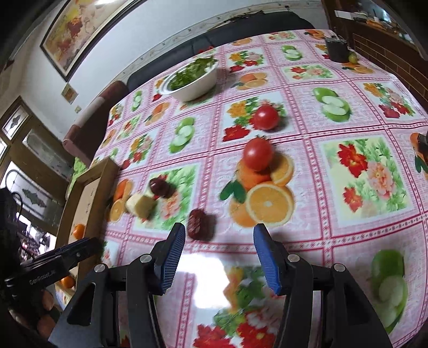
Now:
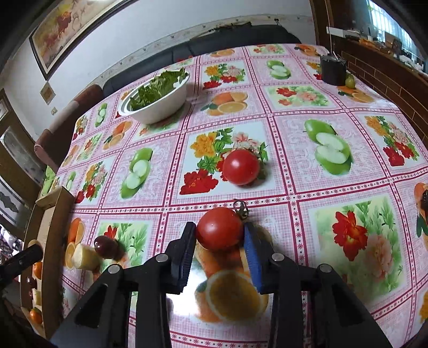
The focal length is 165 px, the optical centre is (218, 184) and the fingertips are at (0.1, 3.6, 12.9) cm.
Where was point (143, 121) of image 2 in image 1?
[182, 99]
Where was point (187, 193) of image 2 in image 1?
[228, 140]
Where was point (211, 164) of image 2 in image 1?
[245, 121]
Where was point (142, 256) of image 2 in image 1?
[192, 188]
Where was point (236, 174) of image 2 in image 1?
[263, 120]
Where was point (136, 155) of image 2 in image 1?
[180, 123]
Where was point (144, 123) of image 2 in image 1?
[182, 101]
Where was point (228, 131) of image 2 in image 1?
[254, 99]
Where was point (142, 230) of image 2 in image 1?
[192, 170]
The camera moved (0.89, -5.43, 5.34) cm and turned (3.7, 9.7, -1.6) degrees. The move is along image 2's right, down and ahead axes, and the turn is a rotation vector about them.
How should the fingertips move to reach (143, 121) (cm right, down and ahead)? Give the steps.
In image 1: (182, 99)
Lens distortion: too large to triangulate
Depth by eye ≈ 25.8 cm
Right of the camera ≈ -13.4 cm
Down from the camera ≈ -11.2 cm
Offset = (right, down, depth) - fingertips = (-13.4, -11.2, 25.8) - (0.1, 3.6, 12.9) = (-13.5, -14.8, 12.9) cm
Between the fingers? no
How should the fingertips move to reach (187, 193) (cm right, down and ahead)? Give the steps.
In image 1: (228, 140)
Lens distortion: small
Without the rotation = (228, 140) rotated by (-3.7, -9.7, 1.6) degrees = (201, 151)
Shift in y = 151 - 193 = -42 px
Pixels from centre = 151 - 184 = -33 px
Depth = (focal length × move down - pixels from centre × move ahead) / shift = (165 × (-5.43) - (-33) × 5.34) / (-42) = (-895.95 - (-176.22)) / (-42) = -719.73 / (-42) = 17.1 cm
Right of the camera = (x - centre x) × depth / focal length = (187 - 218) × 17.1 / 165 = -3.2 cm
Down from the camera = (y - centre y) × depth / focal length = (193 - 184) × 17.1 / 165 = 0.9 cm
Offset = (right, down, depth) - fingertips = (-3.2, 0.9, 17.1) - (0.1, 3.6, 12.9) = (-3.3, -2.7, 4.2) cm
Between the fingers? no
